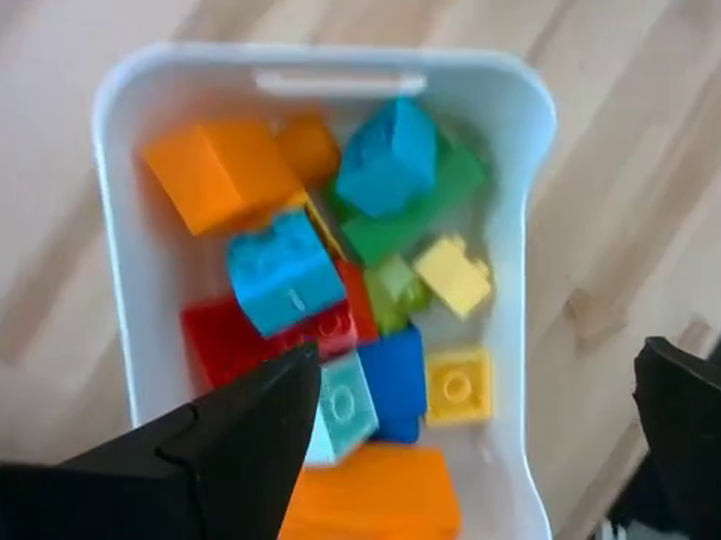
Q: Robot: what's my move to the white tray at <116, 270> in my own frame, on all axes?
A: 0.099 m to the left; 0.009 m up; 0.033 m forward
